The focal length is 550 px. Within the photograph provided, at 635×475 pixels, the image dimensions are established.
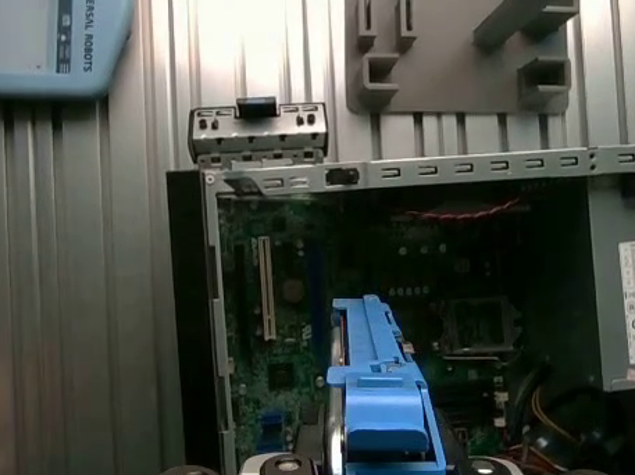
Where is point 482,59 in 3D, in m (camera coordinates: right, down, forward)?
(0.151, -0.163, 0.492)

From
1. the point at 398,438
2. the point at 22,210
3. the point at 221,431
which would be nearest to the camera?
the point at 398,438

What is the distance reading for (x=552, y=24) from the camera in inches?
18.93

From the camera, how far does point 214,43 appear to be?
1.590 feet

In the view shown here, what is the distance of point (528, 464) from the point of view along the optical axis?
44.7 centimetres

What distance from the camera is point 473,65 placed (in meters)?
0.49

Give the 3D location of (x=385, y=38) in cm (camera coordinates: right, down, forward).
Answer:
(6.1, -17.9, 48.4)

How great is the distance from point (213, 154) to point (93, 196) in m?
0.17

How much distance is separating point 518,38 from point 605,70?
9.2cm

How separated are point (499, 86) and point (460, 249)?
155mm

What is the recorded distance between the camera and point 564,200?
1.222ft

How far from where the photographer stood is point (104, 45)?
44.4 cm

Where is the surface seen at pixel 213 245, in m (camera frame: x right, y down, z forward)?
(-0.060, 0.004, 0.318)

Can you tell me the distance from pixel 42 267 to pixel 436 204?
0.34 m

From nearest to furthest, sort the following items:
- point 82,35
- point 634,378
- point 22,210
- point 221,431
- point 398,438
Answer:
point 398,438 < point 221,431 < point 634,378 < point 82,35 < point 22,210

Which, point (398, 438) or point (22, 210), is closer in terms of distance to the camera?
point (398, 438)

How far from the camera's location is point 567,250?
37.4cm

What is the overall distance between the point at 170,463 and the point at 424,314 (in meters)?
0.26

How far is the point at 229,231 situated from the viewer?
467 mm

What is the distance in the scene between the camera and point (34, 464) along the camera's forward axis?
47.9 centimetres

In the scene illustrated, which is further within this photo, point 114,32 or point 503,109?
point 503,109

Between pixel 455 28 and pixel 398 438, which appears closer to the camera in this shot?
pixel 398 438

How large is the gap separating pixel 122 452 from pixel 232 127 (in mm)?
307
